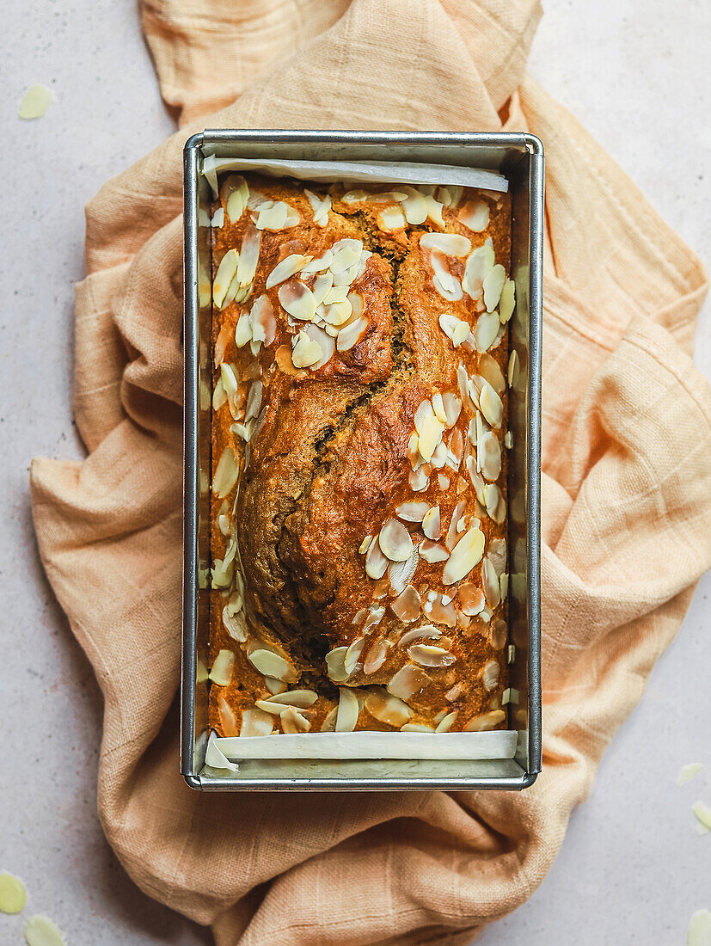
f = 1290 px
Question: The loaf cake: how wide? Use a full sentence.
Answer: A gripper closing on the loaf cake needs an opening of about 105 millimeters.

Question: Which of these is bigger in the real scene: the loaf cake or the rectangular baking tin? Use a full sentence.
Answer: Between the loaf cake and the rectangular baking tin, the physically larger object is the rectangular baking tin.

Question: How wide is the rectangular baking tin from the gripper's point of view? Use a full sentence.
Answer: The span of the rectangular baking tin from edge to edge is 126 millimeters.

